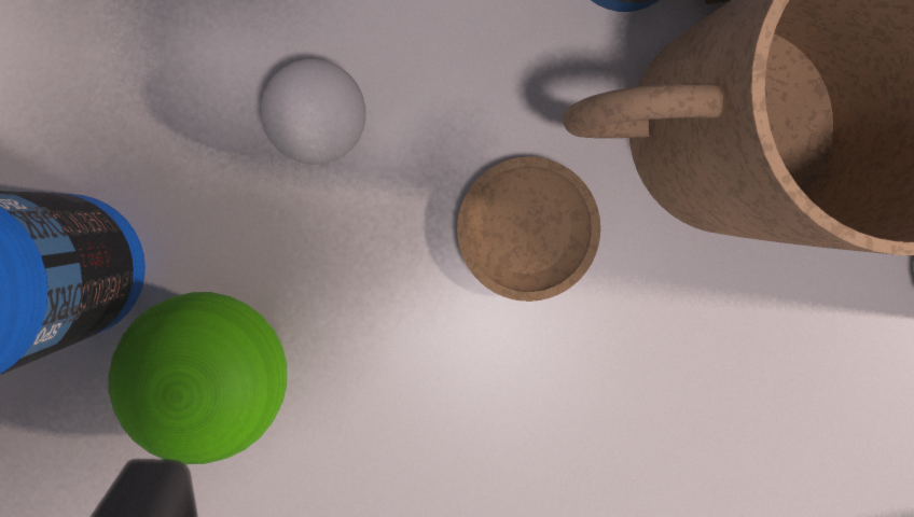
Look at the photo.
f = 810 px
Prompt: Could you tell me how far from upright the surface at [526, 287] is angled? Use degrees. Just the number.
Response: 43

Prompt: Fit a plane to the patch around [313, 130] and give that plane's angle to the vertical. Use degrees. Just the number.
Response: 64

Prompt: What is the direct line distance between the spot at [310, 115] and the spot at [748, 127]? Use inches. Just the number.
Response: 5.9

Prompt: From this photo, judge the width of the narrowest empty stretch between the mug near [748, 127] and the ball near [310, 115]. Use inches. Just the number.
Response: 3.0

